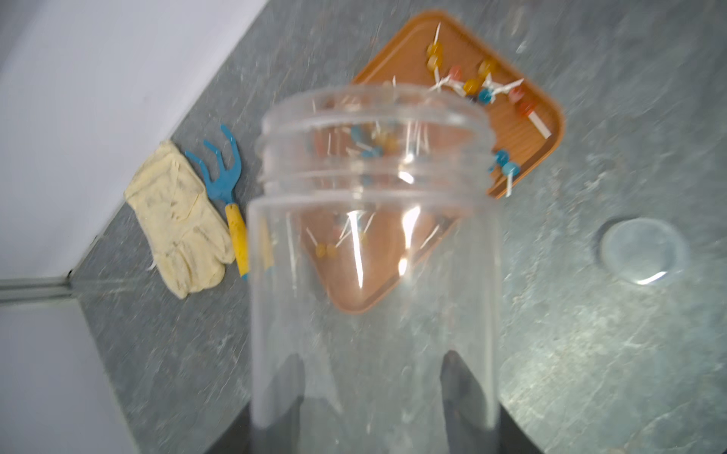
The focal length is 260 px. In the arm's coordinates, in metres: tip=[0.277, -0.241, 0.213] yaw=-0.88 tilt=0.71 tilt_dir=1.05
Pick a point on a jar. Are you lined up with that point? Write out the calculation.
Jar: at (373, 235)
Where the gripper would land if it went straight down: (367, 368)
Offset right in the picture ≈ 0.007 m
Offset up in the picture ≈ 0.045 m
Picture right, in the arm's axes = (cos(yaw), sin(yaw)) = (cos(-0.88), sin(-0.88)) = (0.637, -0.771)
Picture up, in the arm's axes = (-sin(yaw), cos(yaw)) = (0.771, 0.637)
Move = offset right × picture right + offset up × picture up = 0.007 × (0.637, -0.771) + 0.045 × (0.771, 0.637) = (0.039, 0.023) m
Goal = tip + move = (0.277, -0.241) + (0.039, 0.023) = (0.316, -0.218) m
Distance to move = √(0.039² + 0.023²) = 0.045 m
Lined up (within 0.02 m)? 0.045 ≥ 0.02, so no
